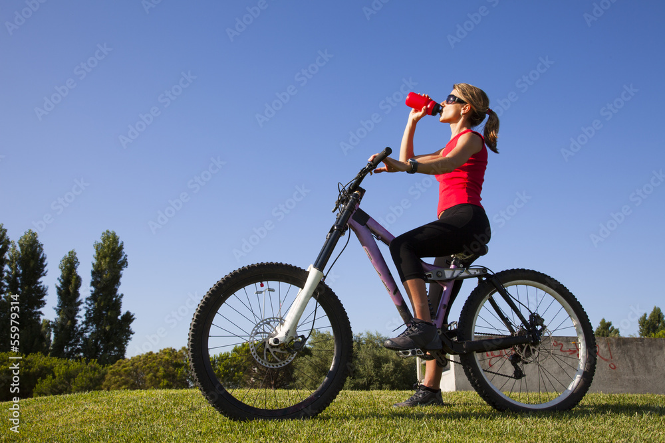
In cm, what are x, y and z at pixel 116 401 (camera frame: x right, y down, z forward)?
(-217, 181, 464)

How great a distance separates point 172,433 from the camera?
262 centimetres

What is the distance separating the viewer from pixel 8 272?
3059 centimetres

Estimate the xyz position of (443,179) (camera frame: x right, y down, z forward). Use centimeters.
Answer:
(86, -33, 360)

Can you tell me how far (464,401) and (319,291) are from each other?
2011 millimetres

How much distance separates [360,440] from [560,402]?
183 cm

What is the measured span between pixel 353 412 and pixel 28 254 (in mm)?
35435

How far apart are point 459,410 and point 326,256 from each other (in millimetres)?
1536

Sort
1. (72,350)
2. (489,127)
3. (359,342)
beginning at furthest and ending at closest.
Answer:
(72,350)
(359,342)
(489,127)

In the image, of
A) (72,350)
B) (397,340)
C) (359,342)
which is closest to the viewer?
(397,340)

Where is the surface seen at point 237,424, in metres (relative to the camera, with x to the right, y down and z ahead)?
(-0.56, 1.19, 2.71)

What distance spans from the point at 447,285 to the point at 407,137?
4.47ft

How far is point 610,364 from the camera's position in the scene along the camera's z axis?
10516mm

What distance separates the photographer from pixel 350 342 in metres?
3.05

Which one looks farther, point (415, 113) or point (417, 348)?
point (415, 113)

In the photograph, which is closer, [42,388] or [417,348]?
[417,348]

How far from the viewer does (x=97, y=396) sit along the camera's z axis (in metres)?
5.34

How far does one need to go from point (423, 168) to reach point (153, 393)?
4.19 meters

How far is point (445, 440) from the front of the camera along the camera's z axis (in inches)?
93.8

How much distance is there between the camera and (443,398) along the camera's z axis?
4.67m

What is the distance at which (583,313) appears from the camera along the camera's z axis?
11.8 feet

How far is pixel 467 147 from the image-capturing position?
133 inches

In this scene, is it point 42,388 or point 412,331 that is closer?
point 412,331
